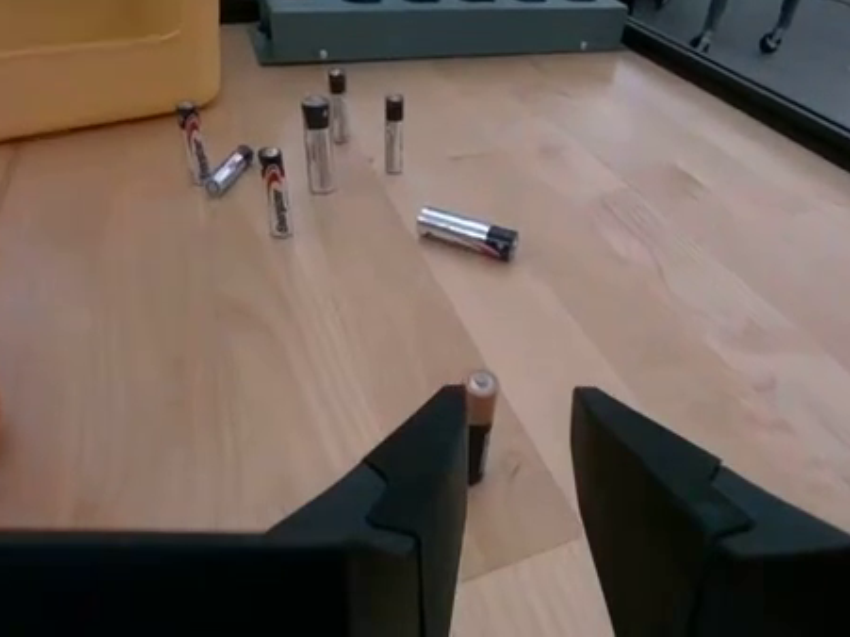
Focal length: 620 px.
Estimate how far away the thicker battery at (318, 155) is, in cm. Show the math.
Real size ≈ 5.0 cm
Opposite edges: (314, 96), (321, 192)
Apparent size = sqrt((321 - 314)^2 + (192 - 96)^2) = 96 px
Distance = focal length * real size / apparent size = 620 * 5.0 / 96 = 32.3 cm
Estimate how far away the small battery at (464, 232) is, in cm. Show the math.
Real size ≈ 5.1 cm
Opposite edges: (416, 219), (514, 247)
Apparent size = sqrt((514 - 416)^2 + (247 - 219)^2) = 102 px
Distance = focal length * real size / apparent size = 620 * 5.1 / 102 = 31.0 cm
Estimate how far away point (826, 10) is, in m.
4.29
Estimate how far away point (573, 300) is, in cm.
27.4
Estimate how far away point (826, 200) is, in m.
0.37
